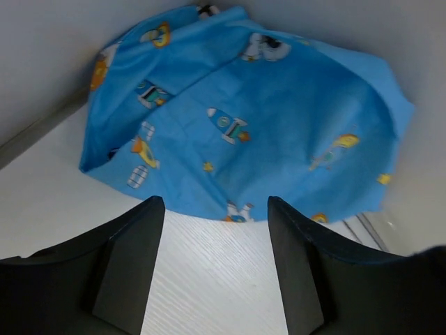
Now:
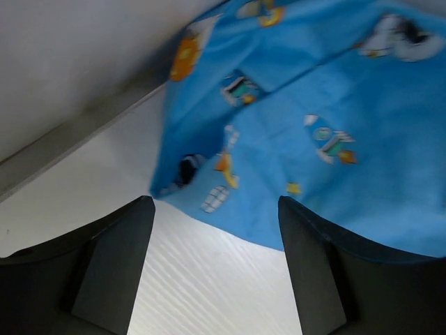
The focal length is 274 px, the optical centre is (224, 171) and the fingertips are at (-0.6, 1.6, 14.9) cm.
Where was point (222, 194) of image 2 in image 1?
[143, 172]
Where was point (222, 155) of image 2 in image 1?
[137, 141]
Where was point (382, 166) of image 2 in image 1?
[267, 138]
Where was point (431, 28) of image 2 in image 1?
[278, 38]
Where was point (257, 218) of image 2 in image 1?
[180, 192]
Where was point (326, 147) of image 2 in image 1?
[228, 132]
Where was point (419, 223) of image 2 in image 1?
[296, 175]
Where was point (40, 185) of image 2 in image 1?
out of view
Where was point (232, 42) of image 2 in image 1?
[139, 60]
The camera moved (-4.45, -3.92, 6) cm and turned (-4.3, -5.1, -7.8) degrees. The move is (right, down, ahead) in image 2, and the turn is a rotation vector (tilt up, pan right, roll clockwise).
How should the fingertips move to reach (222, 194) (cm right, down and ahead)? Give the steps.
In image 1: (143, 172)
Lens distortion: small
Corrected for the turn = (143, 172) rotated by (4.3, 5.1, 7.8) degrees = (171, 142)
Shift in y = 142 - 194 = -52 px
Pixels from centre = 142 - 171 = -29 px
Depth = (focal length × move down - pixels from centre × move ahead) / shift = (274 × (-3.92) - (-29) × 6) / (-52) = (-1074.08 - (-174)) / (-52) = -900.08 / (-52) = 17.3 cm
Right of the camera = (x - centre x) × depth / focal length = (222 - 224) × 17.3 / 274 = -0.1 cm
Down from the camera = (y - centre y) × depth / focal length = (194 - 171) × 17.3 / 274 = 1.5 cm
From the fingertips = (right, down, depth) - fingertips = (-0.1, 1.5, 17.3) - (-0.6, 1.6, 14.9) = (0.5, -0.1, 2.4) cm
Is that point where the fingertips would close? no
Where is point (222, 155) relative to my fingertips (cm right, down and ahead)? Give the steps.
In image 1: (137, 141)
Lens distortion: small
Corrected for the turn = (137, 141) rotated by (4.3, 5.1, 7.8) degrees = (168, 111)
Shift in x = 168 - 222 = -54 px
Pixels from centre = 168 - 224 = -56 px
Depth = (focal length × move right - pixels from centre × move ahead) / shift = (274 × (-4.45) - (-56) × 6) / (-54) = (-1219.3 - (-336)) / (-54) = -883.3 / (-54) = 16.4 cm
Right of the camera = (x - centre x) × depth / focal length = (222 - 224) × 16.4 / 274 = -0.1 cm
Down from the camera = (y - centre y) × depth / focal length = (155 - 171) × 16.4 / 274 = -1.0 cm
From the fingertips = (right, down, depth) - fingertips = (-0.1, -1.0, 16.4) - (-0.6, 1.6, 14.9) = (0.5, -2.6, 1.5) cm
Is that point where the fingertips would close? no
